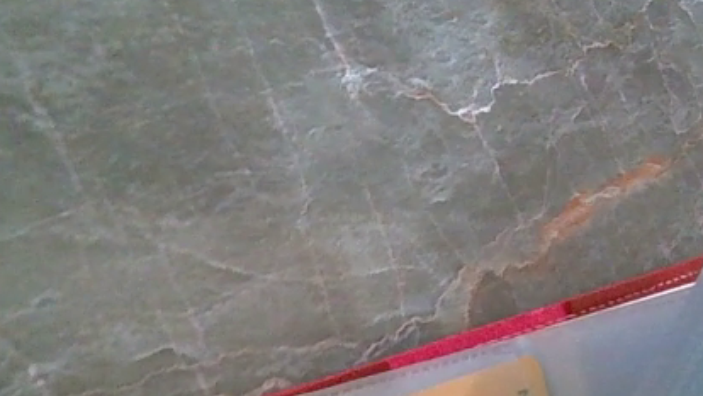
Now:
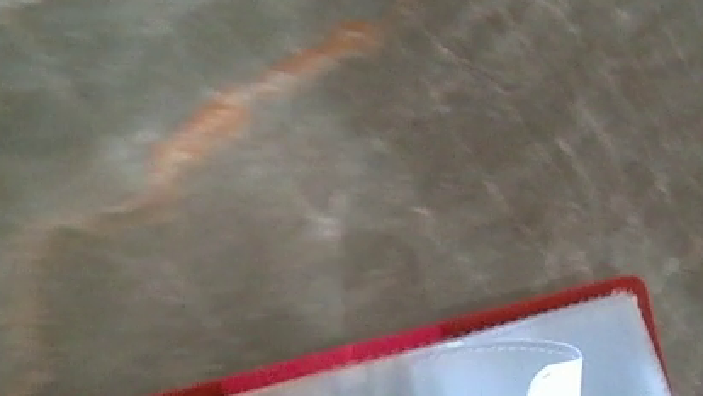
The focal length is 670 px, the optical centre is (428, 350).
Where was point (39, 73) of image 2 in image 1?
[486, 161]
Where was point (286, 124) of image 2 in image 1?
[613, 225]
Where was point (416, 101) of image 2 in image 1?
[688, 223]
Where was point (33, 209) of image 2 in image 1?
[473, 255]
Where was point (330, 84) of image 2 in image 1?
[640, 200]
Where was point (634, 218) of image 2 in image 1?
out of view
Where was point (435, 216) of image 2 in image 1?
hidden
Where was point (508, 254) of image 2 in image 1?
out of view
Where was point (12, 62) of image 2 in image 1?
[473, 150]
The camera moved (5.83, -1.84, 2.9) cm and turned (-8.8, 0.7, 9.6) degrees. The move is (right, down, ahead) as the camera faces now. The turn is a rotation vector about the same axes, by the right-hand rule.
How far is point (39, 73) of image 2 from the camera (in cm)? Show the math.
Match in image 1: (486, 161)
Lens distortion: small
Without the rotation = (486, 161) rotated by (8.8, -0.7, -9.6) degrees = (438, 38)
Shift in x = 438 - 39 = 399 px
Pixels from centre = 438 - 428 = 10 px
Depth = (focal length · move right - pixels from centre · move ahead) / shift = (670 · 5.83 - 10 · 2.9) / 399 = (3906.1 - 29) / 399 = 3877.1 / 399 = 9.7 cm
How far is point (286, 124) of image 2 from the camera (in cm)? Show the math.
Match in image 1: (613, 225)
Lens distortion: small
Without the rotation = (613, 225) rotated by (8.8, -0.7, -9.6) degrees = (579, 85)
Shift in x = 579 - 286 = 293 px
Pixels from centre = 579 - 428 = 151 px
Depth = (focal length · move right - pixels from centre · move ahead) / shift = (670 · 5.83 - 151 · 2.9) / 293 = (3906.1 - 437.9) / 293 = 3468.2 / 293 = 11.8 cm
